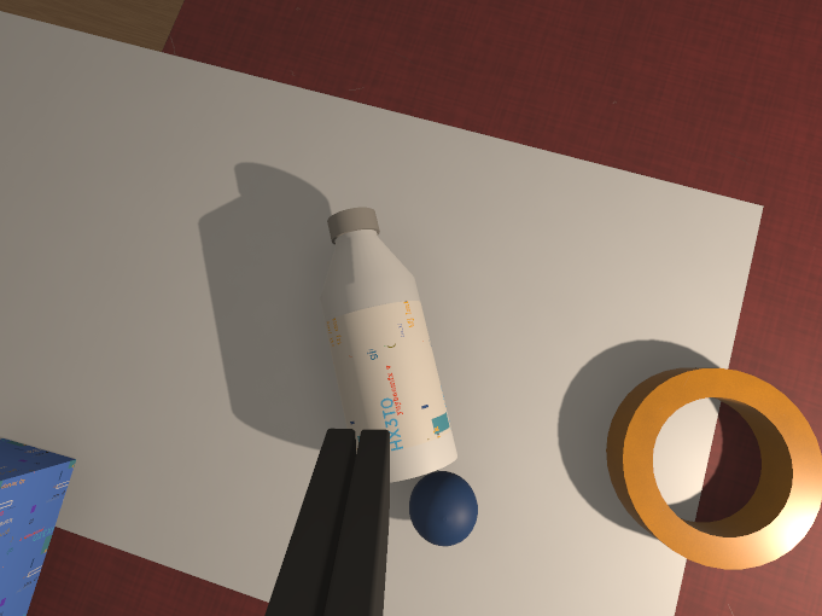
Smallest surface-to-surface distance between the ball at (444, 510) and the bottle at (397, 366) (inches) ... 0.3 in
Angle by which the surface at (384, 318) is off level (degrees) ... 15°
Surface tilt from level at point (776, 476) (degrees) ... 90°
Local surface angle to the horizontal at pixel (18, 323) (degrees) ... 0°
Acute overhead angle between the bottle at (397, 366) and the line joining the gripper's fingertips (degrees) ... 76°
